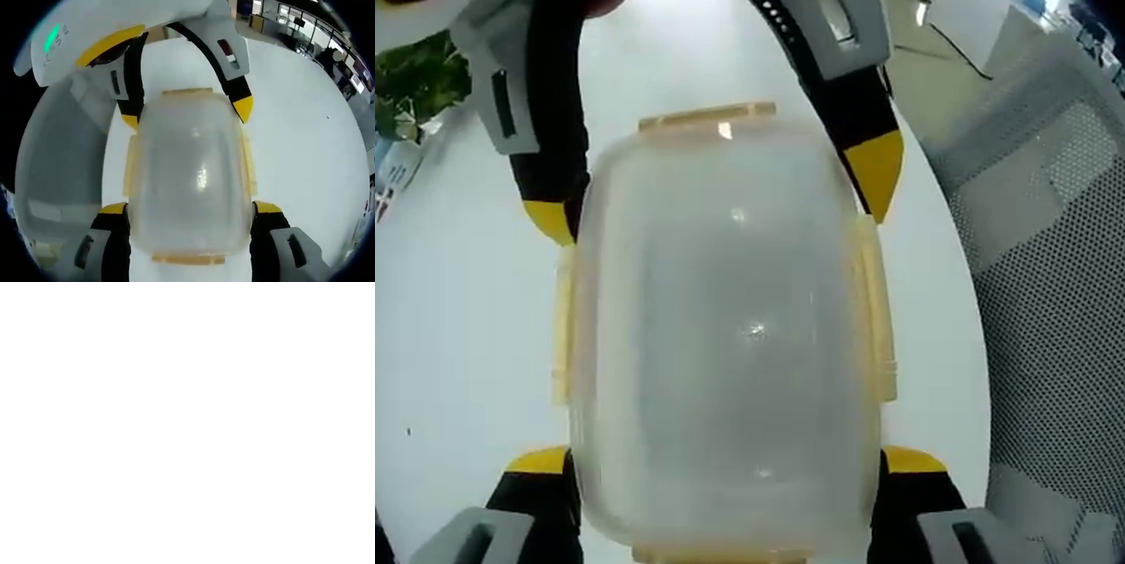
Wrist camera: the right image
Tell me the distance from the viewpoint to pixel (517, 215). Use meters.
0.207 m

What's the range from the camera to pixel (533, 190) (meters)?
0.093 m

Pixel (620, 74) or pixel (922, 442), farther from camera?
pixel (620, 74)

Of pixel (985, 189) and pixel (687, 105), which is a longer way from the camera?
pixel (687, 105)

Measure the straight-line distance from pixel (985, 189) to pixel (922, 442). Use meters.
0.186 m

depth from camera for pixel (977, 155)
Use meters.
0.166 m

